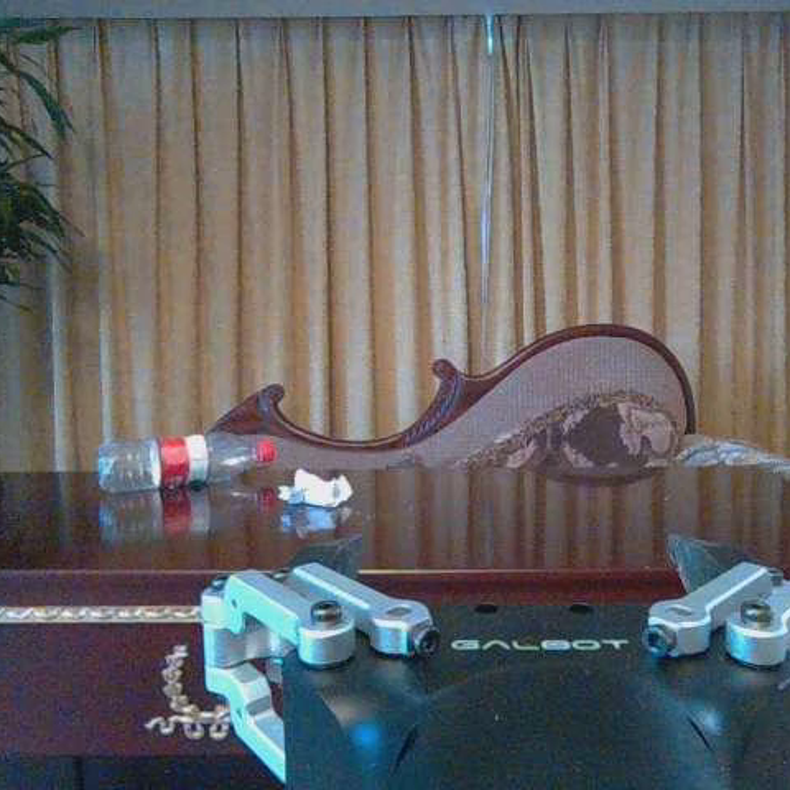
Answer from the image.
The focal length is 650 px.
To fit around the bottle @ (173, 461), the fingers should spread 5.6 cm.
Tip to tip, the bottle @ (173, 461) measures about 20.8 cm.
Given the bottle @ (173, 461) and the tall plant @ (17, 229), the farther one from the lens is the tall plant.
